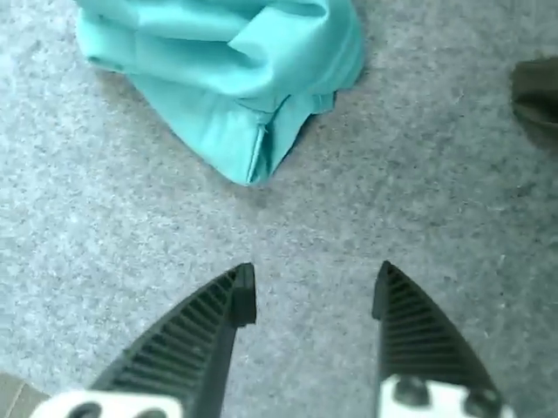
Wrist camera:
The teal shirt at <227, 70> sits 21.4 cm from the camera.
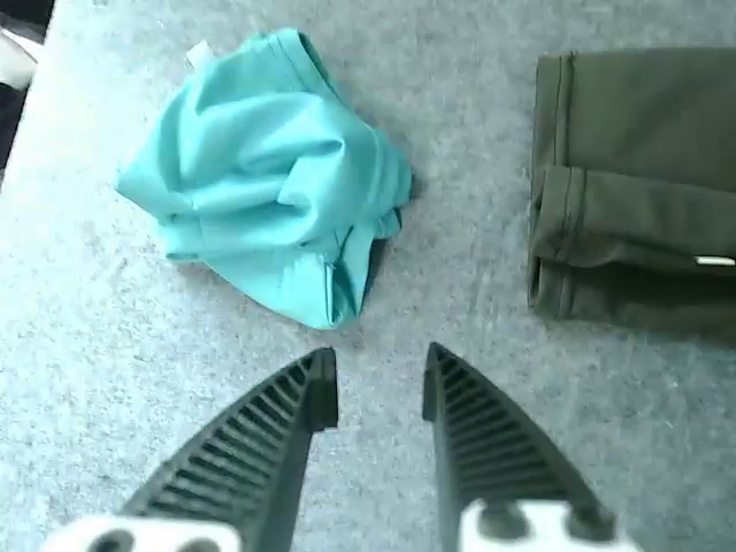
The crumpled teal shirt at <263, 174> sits 29.8 cm from the camera.
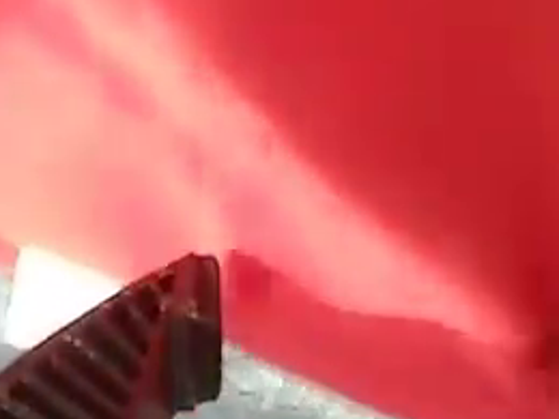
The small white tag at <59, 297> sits 16.4 cm from the camera.
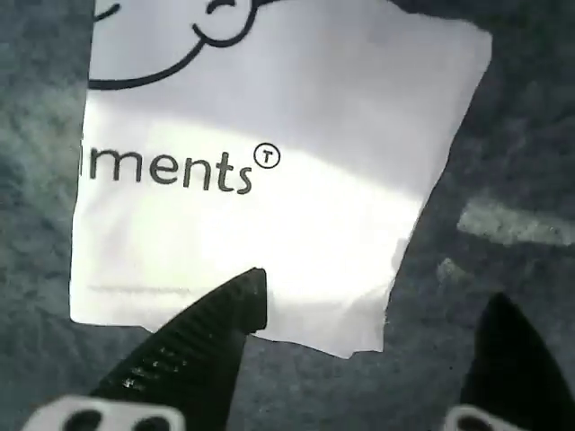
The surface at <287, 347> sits 23.9 cm from the camera.
